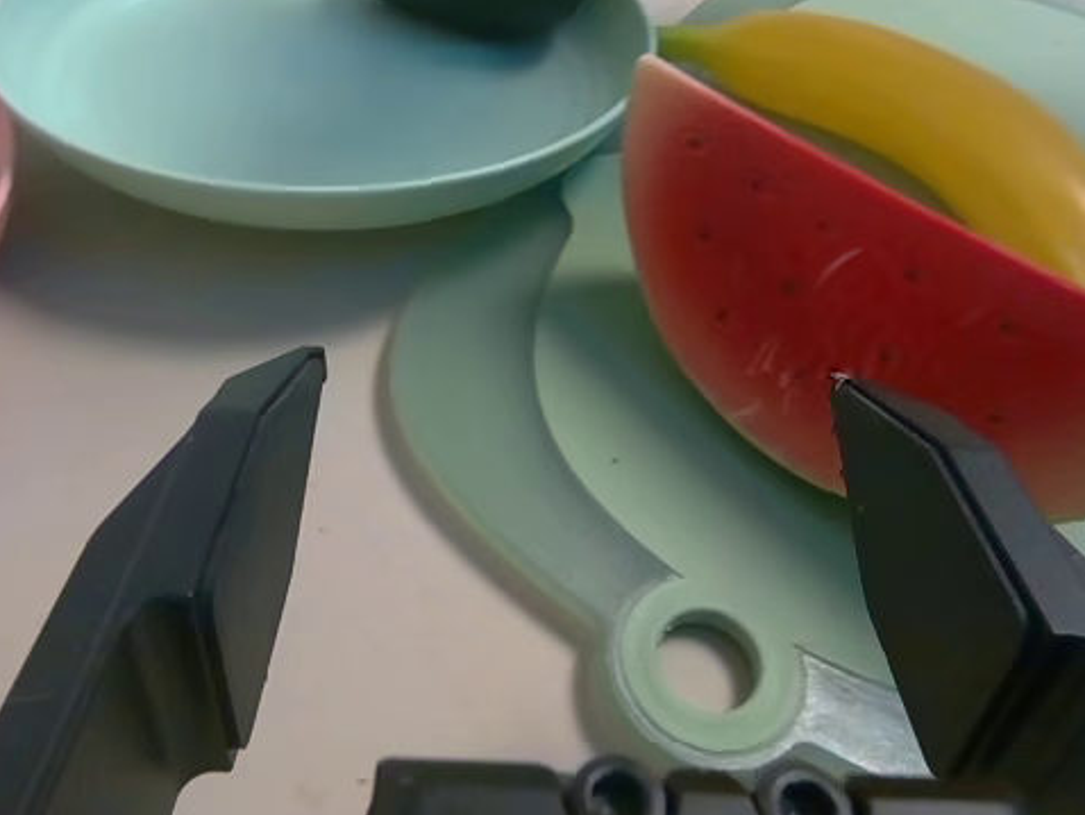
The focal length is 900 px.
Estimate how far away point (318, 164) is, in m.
0.246
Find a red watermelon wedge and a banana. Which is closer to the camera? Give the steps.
Red watermelon wedge: at (793, 273), depth ≈ 16.4 cm
Banana: at (1011, 171), depth ≈ 22.3 cm
Compare the depths: 16.4 < 22.3
Closer to the camera: red watermelon wedge
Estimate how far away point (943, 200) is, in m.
0.243
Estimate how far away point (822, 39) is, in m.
0.263
